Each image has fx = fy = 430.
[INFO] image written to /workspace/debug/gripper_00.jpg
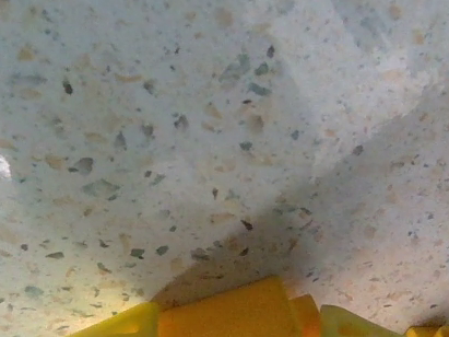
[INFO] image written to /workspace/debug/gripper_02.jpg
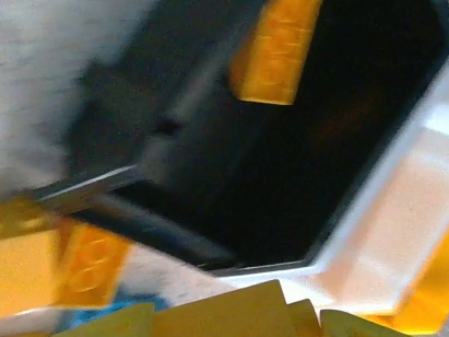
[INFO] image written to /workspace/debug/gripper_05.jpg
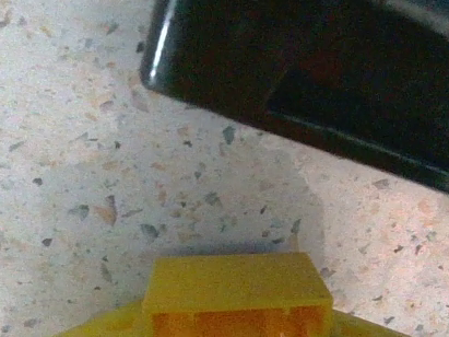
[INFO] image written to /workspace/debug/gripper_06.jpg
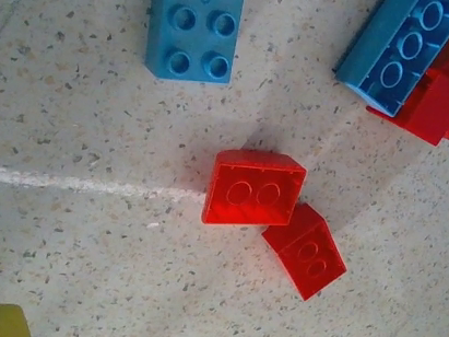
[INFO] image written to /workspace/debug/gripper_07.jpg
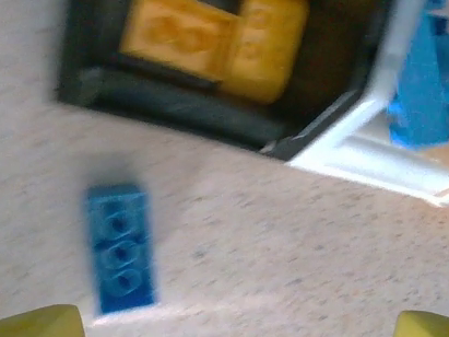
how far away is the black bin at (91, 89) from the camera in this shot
17.8 centimetres.

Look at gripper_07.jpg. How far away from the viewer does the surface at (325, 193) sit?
27.3 centimetres.

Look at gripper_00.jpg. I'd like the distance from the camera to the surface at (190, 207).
7.8 centimetres.

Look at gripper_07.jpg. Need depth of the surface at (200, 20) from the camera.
20.2 centimetres.

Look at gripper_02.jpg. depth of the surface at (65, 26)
18.0 centimetres.

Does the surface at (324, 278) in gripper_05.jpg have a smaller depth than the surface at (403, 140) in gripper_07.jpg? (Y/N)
Y.

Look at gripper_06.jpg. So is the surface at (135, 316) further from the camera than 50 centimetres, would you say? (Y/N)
N.

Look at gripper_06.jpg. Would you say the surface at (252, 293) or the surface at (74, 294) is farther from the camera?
The surface at (252, 293).

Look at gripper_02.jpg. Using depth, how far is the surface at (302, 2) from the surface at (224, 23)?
9.6 centimetres.

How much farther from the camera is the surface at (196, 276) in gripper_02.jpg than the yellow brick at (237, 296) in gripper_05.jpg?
21.0 centimetres.

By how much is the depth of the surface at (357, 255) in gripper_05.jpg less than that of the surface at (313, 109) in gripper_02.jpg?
14.7 centimetres.

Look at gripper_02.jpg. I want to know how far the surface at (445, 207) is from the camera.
29.6 centimetres.

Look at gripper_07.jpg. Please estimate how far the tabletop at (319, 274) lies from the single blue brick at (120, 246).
13.9 centimetres.

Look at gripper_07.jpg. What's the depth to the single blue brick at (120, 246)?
21.8 centimetres.

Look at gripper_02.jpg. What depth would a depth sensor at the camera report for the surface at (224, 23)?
13.4 centimetres.

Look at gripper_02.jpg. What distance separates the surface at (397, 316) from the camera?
39.3 centimetres.

